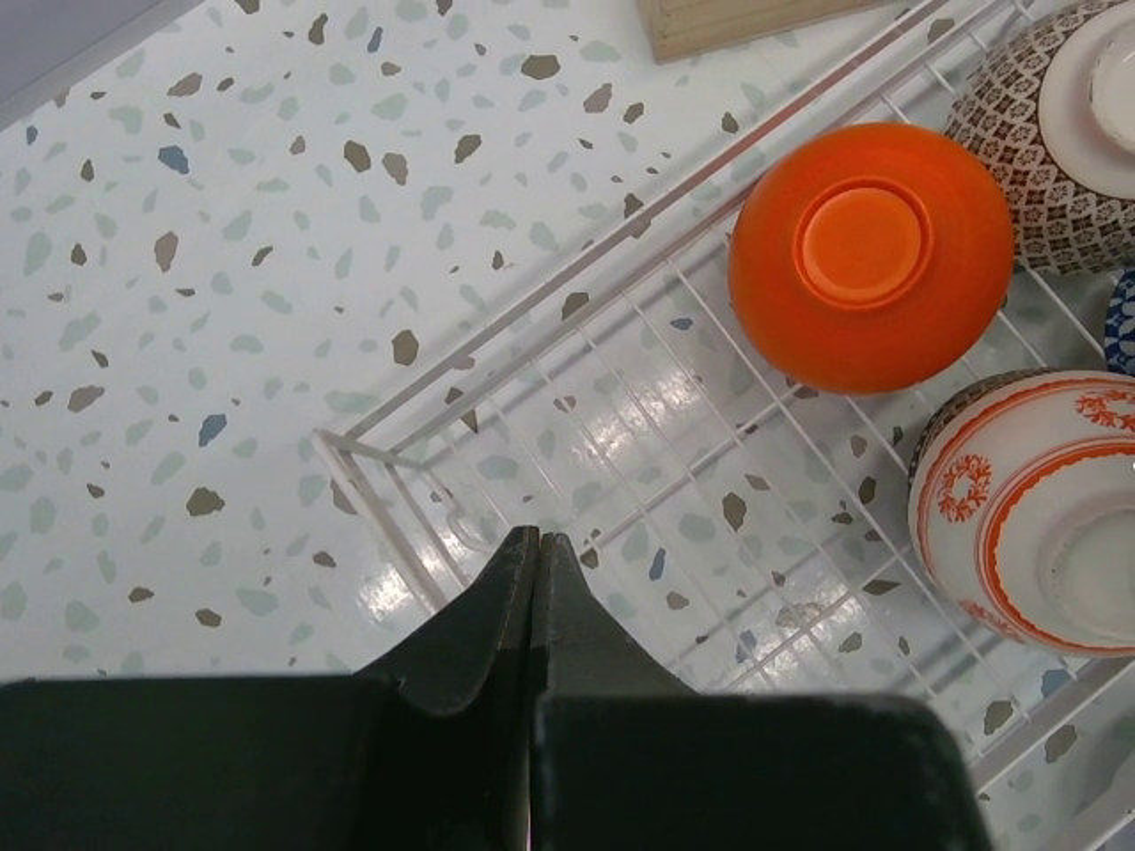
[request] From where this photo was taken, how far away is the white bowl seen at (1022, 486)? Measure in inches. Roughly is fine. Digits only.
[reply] 9
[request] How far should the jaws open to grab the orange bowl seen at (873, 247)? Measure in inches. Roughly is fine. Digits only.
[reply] 4
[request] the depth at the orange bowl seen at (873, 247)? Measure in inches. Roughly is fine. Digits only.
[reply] 10
